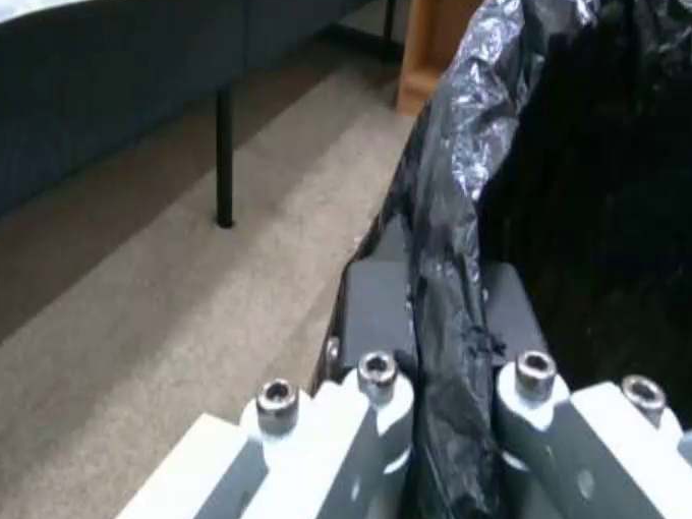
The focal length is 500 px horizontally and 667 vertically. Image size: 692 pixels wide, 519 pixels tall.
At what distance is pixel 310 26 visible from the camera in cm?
89.3

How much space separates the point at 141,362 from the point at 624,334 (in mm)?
522

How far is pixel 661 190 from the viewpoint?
0.603 feet

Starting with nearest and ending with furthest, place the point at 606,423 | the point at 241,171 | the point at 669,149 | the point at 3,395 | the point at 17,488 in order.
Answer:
the point at 606,423
the point at 669,149
the point at 17,488
the point at 3,395
the point at 241,171

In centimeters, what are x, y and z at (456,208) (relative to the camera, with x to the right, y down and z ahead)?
(2.5, -0.9, 10.8)

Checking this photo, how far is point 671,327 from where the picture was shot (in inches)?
7.91

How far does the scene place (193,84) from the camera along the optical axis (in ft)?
1.960

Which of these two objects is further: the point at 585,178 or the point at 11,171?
the point at 11,171

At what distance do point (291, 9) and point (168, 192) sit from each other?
0.306 m

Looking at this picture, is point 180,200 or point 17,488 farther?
point 180,200

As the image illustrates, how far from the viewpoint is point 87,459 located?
1.616ft

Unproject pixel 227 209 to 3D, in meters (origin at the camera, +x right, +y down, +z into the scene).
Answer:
(-0.185, -0.061, 0.798)

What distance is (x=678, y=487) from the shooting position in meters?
0.063

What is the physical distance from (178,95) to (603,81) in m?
0.509

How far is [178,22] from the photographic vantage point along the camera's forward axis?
21.22 inches

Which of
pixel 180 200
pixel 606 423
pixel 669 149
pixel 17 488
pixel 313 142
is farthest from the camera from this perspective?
pixel 313 142

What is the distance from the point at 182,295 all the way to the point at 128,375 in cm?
12.5

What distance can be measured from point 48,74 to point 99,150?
3.28 inches

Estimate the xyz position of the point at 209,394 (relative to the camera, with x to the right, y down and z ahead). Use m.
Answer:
(-0.152, 0.113, 0.567)

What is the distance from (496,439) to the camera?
0.091 meters

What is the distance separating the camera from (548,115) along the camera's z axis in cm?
15.7

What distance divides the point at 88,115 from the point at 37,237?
331 millimetres
